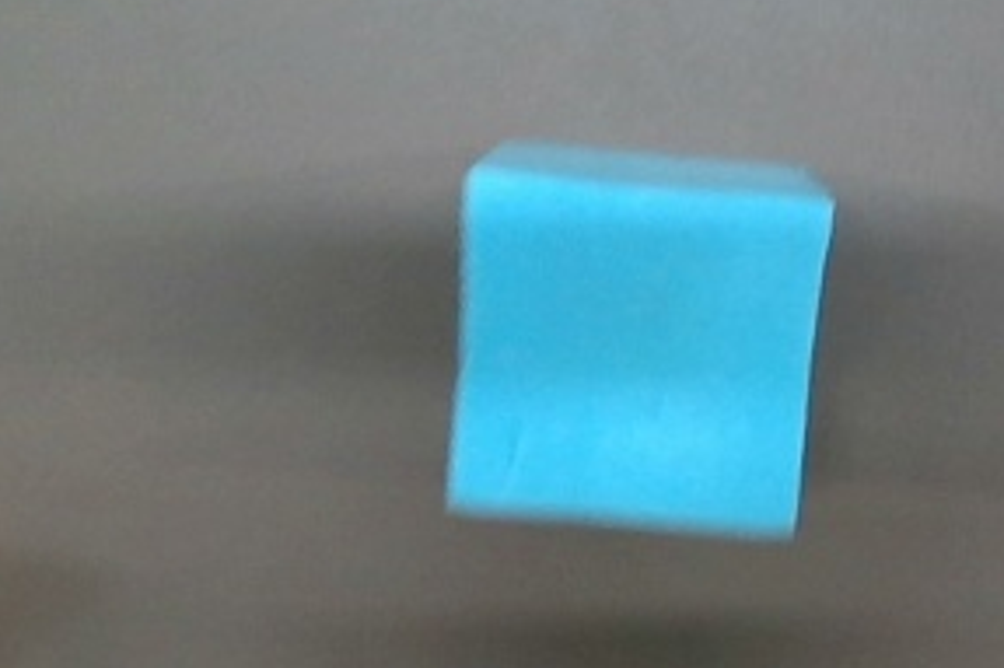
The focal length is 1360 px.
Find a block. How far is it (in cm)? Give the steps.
Location: (641, 340)
Edge pixels: (461, 326), (813, 356)
Size in pixels = sqrt((813 - 461)**2 + (356 - 326)**2) = 353 px
True size ~ 5.9 cm
Distance = focal length * true size / size in pixels = 1360 * 5.9 / 353 = 22.7 cm
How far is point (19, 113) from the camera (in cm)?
27.3
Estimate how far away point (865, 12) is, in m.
0.27
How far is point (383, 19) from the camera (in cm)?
26.9
